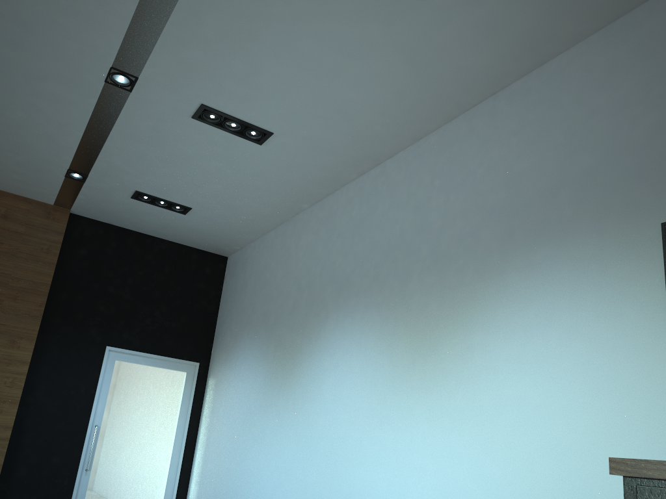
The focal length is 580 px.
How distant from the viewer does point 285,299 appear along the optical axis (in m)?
6.22

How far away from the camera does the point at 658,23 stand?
122 inches

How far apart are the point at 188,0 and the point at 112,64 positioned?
3.37 feet

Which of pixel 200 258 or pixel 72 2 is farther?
pixel 200 258

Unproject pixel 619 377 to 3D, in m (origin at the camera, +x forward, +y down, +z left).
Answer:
(2.78, 0.49, -1.38)

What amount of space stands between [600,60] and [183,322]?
5.91 metres

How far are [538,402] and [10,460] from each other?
229 inches

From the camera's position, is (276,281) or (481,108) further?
(276,281)

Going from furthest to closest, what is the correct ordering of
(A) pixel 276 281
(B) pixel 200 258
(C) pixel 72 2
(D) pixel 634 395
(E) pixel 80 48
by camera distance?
(B) pixel 200 258, (A) pixel 276 281, (E) pixel 80 48, (C) pixel 72 2, (D) pixel 634 395

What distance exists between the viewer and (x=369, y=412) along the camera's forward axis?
4420 millimetres

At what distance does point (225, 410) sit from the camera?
688 centimetres

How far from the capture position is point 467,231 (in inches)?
156

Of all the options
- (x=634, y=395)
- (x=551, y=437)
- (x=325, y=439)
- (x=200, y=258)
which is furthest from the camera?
(x=200, y=258)

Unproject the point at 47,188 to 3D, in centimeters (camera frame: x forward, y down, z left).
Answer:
(656, -100, 325)

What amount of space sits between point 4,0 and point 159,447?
17.3ft

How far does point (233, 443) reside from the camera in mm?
6436

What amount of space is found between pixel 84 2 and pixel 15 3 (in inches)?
19.2

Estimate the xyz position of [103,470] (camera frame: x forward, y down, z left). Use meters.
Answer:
(6.83, 2.30, 2.72)

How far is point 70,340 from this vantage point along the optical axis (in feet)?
22.7

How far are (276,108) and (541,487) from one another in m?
3.26

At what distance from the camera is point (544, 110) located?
3642 mm

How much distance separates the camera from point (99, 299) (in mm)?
7176

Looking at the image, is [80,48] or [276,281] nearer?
[80,48]
